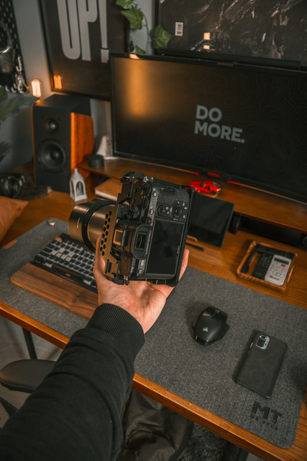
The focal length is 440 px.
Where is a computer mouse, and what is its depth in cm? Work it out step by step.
Position in the image: (210, 326)
Edges: (200, 342), (220, 309)
Apparent span = sqrt((220 - 200)**2 + (342 - 309)**2) = 39 px
True span ~ 8.8 cm
Depth = focal length * true span / apparent span = 440 * 8.8 / 39 = 99.3 cm
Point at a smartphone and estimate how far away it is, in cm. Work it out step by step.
Position in the image: (262, 364)
Edges: (254, 390), (271, 336)
Apparent span = sqrt((271 - 254)**2 + (390 - 336)**2) = 57 px
True span ~ 12.3 cm
Depth = focal length * true span / apparent span = 440 * 12.3 / 57 = 94.9 cm
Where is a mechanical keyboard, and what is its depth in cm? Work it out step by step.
Position in the image: (68, 261)
Edges: (44, 248), (95, 280)
Apparent span = sqrt((95 - 44)**2 + (280 - 248)**2) = 60 px
True span ~ 16.4 cm
Depth = focal length * true span / apparent span = 440 * 16.4 / 60 = 120.3 cm
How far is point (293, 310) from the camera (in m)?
1.09
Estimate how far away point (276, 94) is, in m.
1.17
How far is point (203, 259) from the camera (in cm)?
125.9
